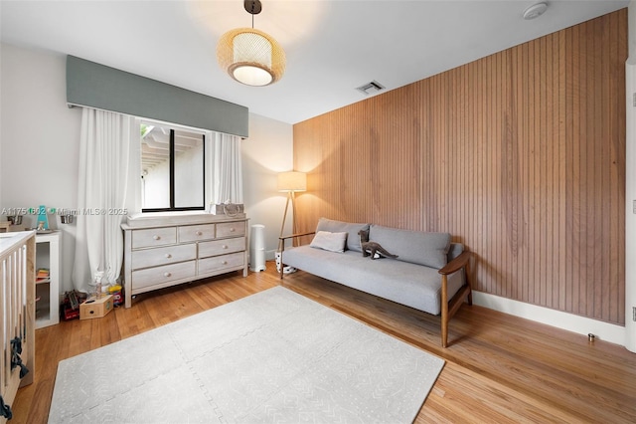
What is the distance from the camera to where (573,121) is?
2.01 metres

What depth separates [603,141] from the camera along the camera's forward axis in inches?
74.6

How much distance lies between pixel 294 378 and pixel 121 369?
1.21m

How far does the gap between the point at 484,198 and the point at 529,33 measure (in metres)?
1.52

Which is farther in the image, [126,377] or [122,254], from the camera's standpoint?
[122,254]

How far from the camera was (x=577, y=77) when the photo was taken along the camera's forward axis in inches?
78.0

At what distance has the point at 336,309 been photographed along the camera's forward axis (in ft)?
8.24

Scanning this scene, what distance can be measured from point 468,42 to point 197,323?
12.1ft

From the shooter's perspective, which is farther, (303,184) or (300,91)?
(303,184)

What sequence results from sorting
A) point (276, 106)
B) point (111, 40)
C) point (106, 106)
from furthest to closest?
1. point (276, 106)
2. point (106, 106)
3. point (111, 40)

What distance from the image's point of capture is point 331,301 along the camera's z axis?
8.88 feet

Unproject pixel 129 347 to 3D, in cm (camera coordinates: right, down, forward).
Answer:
(-149, 108, 183)

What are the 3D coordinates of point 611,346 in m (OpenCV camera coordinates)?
(2.33, 1.07, 1.83)

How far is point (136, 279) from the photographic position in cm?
255

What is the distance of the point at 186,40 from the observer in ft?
7.00

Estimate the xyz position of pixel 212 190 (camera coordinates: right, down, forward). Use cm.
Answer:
(-163, -33, 356)

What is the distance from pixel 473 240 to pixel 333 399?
2.19m

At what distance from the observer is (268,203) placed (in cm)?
432

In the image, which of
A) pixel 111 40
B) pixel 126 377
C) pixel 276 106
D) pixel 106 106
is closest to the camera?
pixel 126 377

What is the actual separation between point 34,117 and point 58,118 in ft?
0.53

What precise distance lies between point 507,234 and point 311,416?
242cm

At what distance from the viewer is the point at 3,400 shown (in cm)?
110
